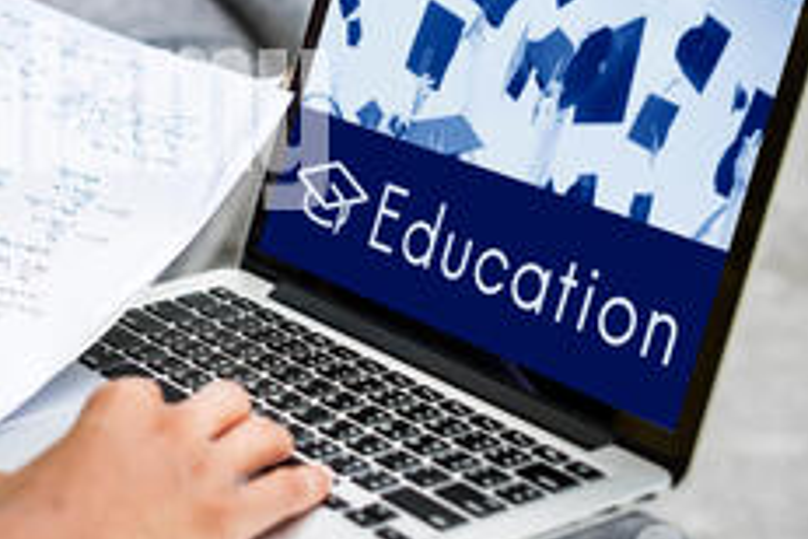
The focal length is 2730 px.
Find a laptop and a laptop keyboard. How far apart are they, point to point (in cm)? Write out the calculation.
Laptop: pixel (487, 239), depth ~ 107.9 cm
Laptop keyboard: pixel (341, 414), depth ~ 104.7 cm
Gap in the image plane ~ 9.0 cm
Depth gap = 107.9 - 104.7 = 3.2 cm
Total distance = sqrt(gap in the image plane**2 + depth gap**2) = sqrt(9.0**2 + 3.2**2) = 9.6 cm
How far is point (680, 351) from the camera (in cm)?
99.4
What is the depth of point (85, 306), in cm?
107.4
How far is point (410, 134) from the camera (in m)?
1.122
